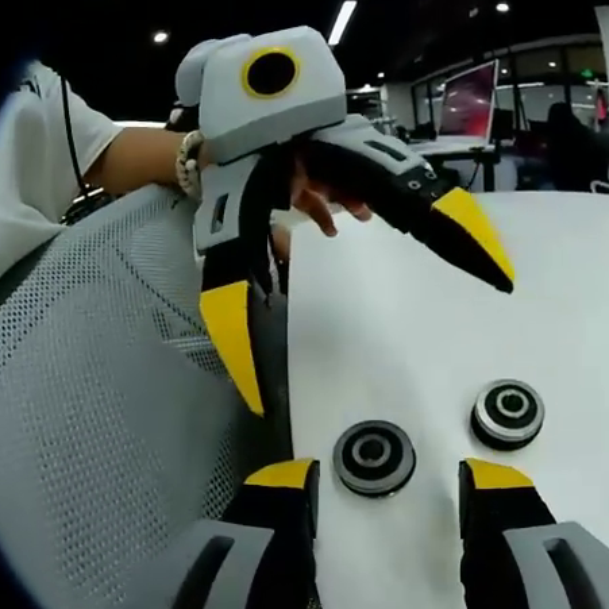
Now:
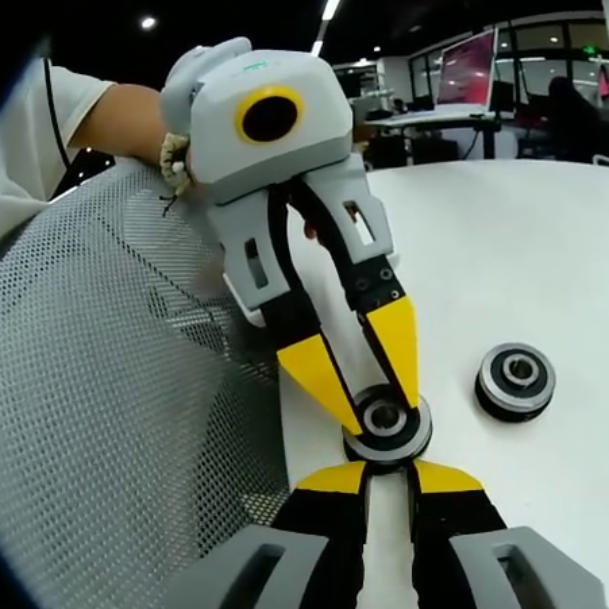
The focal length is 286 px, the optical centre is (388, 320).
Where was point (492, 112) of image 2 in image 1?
[492, 144]
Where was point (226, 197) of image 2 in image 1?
moved
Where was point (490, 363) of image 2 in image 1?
[485, 398]
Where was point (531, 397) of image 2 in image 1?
[522, 428]
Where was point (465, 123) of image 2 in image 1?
[465, 155]
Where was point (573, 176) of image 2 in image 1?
[569, 204]
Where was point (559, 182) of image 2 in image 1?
[556, 214]
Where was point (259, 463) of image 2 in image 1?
hidden
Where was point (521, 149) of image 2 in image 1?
[521, 178]
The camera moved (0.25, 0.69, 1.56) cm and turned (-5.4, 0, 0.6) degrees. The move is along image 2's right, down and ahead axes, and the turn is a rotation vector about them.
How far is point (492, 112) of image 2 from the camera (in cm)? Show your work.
Match in image 1: (492, 144)
Lens distortion: too large to triangulate
Estimated depth ≈ 48.8 cm
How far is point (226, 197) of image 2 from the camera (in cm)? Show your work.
Match in image 1: it moved, so can't triangulate
Estimated depth ≈ 10.5 cm
